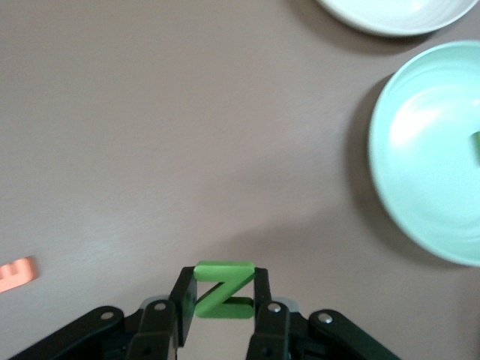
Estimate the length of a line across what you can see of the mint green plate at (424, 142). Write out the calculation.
Physical size ≈ 17.2 cm
Edge pixels: (424, 52), (424, 247)
Size in the image = 247 − 52 = 195 px
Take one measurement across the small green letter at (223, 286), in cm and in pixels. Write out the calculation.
Physical size ≈ 2.9 cm
Edge pixels: (223, 317), (224, 262)
Size in the image = √((224 − 223)² + (317 − 262)²) = 55 px
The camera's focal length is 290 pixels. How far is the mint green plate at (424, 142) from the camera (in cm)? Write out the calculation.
Distance = focal length × physical size ÷ size in the image = 290 × 17.2 ÷ 195 = 25.6 cm
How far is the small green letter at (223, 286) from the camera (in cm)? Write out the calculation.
Distance = focal length × physical size ÷ size in the image = 290 × 2.9 ÷ 55 = 15.3 cm
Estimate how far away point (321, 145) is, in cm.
26.9
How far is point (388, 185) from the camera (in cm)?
25.3
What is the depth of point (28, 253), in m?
0.239
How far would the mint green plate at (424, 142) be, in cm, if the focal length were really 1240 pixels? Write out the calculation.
Distance = focal length × physical size ÷ size in the image = 1240 × 17.2 ÷ 195 = 109.4 cm
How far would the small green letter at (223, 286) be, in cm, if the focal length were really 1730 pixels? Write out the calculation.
Distance = focal length × physical size ÷ size in the image = 1730 × 2.9 ÷ 55 = 91.2 cm
